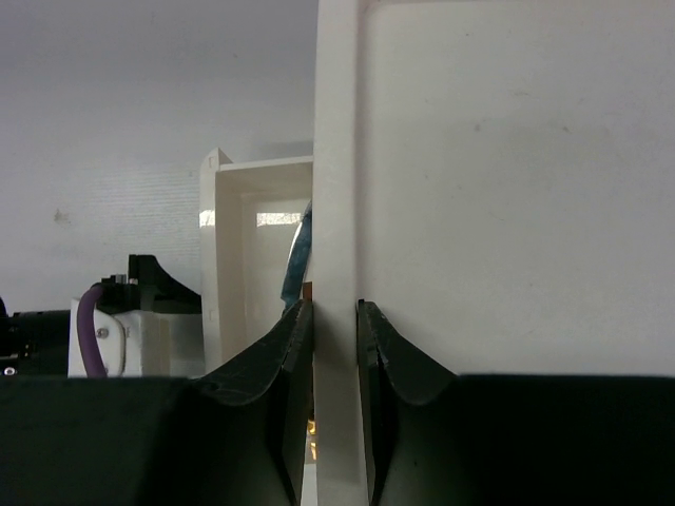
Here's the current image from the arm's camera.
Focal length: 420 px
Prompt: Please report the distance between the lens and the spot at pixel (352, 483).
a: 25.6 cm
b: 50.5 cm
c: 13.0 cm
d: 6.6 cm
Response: c

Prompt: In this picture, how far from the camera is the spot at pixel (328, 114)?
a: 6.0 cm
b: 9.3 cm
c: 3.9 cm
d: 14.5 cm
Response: d

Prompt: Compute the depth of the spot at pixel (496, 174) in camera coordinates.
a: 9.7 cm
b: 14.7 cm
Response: b

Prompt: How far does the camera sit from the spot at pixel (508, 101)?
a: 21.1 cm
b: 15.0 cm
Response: b

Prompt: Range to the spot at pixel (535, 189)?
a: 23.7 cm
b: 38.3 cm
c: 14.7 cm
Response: c

